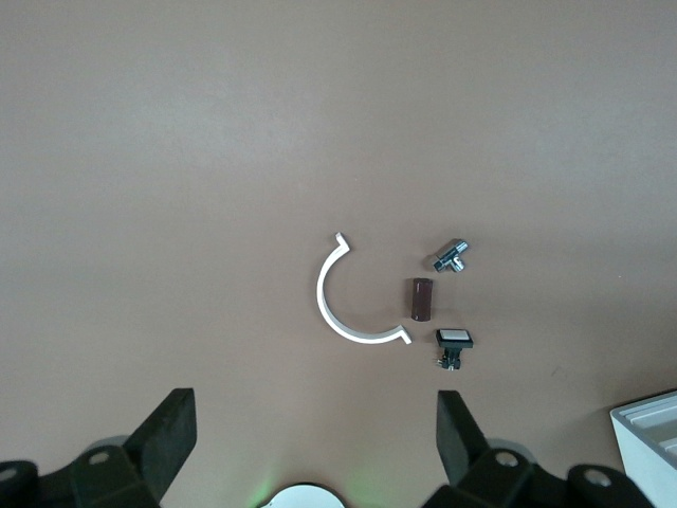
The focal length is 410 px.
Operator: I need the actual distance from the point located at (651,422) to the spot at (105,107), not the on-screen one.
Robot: approx. 37.1 inches
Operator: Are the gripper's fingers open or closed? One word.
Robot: Open
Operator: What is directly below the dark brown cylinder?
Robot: A black piece with a pale top
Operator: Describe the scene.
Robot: A few small objects lie on a plain beige-grey surface: a white curved strip, a shiny metal T-shaped piece, a dark brown cylinder and a black piece with a pale top. Black gripper fingers show at the bottom left and right, with a white rounded object between them. Part of a white container is visible at the right edge.
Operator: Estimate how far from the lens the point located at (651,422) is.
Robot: approx. 24.5 inches
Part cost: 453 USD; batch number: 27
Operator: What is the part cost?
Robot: The part cost is 453 USD.
